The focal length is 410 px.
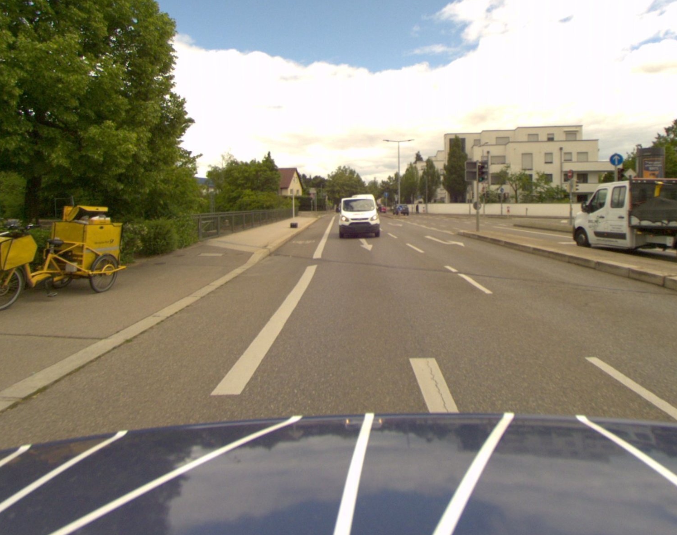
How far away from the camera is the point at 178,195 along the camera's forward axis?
13927 mm

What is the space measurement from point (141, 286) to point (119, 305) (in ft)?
5.32

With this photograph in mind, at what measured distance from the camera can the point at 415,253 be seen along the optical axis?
14073 mm

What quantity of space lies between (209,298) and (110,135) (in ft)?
11.7

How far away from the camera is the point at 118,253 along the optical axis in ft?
26.7

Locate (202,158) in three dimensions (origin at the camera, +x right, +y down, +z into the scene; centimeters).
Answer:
(-461, -376, 1412)

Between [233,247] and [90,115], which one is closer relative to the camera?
[90,115]

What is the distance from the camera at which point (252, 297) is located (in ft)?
26.7

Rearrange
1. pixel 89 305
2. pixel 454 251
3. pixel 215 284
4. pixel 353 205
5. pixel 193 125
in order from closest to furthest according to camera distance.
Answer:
pixel 89 305 → pixel 215 284 → pixel 454 251 → pixel 193 125 → pixel 353 205

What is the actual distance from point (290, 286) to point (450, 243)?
9832mm

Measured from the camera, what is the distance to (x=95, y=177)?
8.77 metres

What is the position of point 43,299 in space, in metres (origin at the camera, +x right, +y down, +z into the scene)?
(-4.60, 0.44, 7.00)

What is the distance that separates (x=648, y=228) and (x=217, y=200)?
205 feet

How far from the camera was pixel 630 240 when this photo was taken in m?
11.0

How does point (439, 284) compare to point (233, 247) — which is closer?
point (439, 284)

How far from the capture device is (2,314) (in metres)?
6.28

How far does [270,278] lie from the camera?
33.4 ft

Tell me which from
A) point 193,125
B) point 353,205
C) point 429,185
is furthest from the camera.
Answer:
point 429,185

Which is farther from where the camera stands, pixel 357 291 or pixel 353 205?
pixel 353 205

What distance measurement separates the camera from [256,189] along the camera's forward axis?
209 feet

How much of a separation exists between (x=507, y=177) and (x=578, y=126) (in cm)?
1308

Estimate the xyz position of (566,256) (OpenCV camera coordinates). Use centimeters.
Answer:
(596, -27, 1040)

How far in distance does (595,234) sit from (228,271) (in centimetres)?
1112
